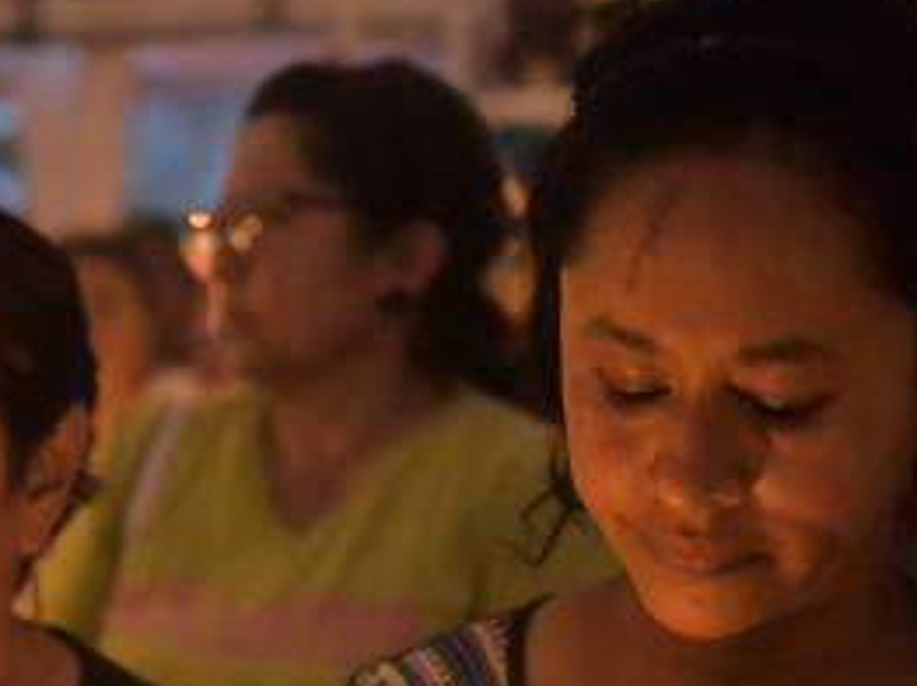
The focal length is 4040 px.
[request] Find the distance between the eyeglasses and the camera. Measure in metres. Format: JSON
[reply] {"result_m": 2.60}
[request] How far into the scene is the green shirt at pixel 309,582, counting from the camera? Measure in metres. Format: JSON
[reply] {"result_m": 2.52}
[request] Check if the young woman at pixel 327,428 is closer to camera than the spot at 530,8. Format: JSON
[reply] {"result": true}
